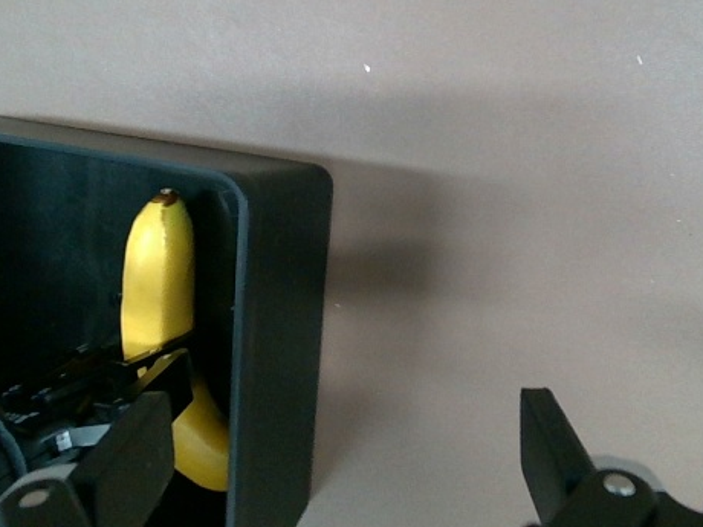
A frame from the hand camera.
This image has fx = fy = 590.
To point the jaws dead-on at the box at pixel (20, 210), how much should they move horizontally and vertically in the end effector's frame?
A: left 9.8in and up 0.5in B: right 9.8in and up 0.5in
A
To point the jaws dead-on at the banana at pixel (159, 255), how much should they move horizontally and vertically in the end effector's frame?
A: right 4.5in and up 0.0in B: left 4.5in and up 0.0in
B
